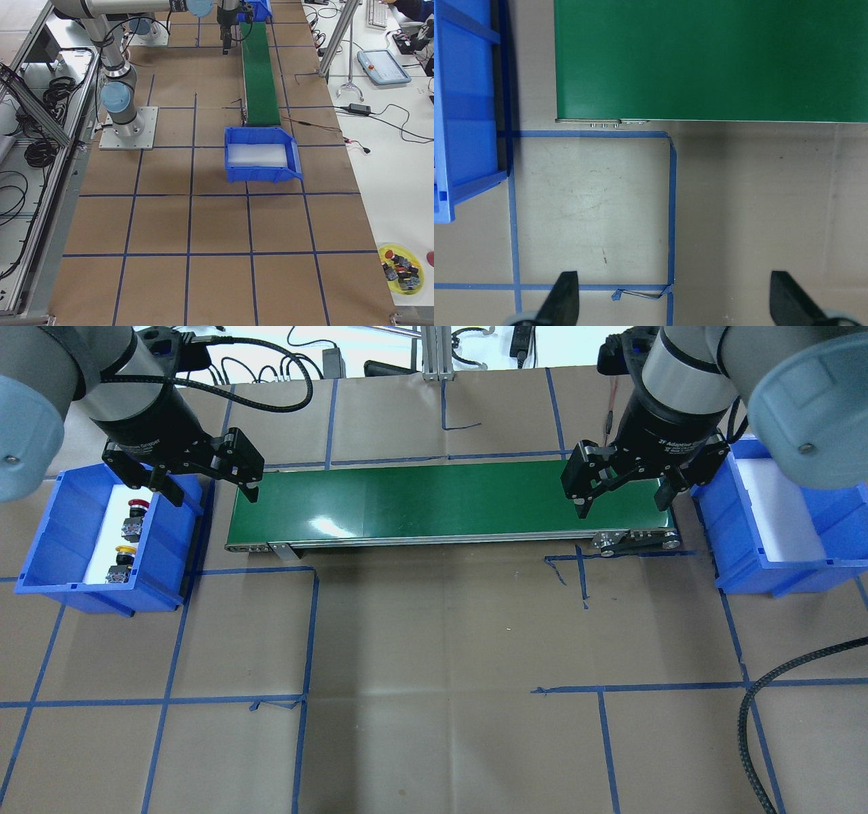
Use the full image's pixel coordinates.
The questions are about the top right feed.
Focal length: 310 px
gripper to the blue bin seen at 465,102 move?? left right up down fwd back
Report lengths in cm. Left: 23.7 cm, up: 10.6 cm, forward: 22.4 cm.
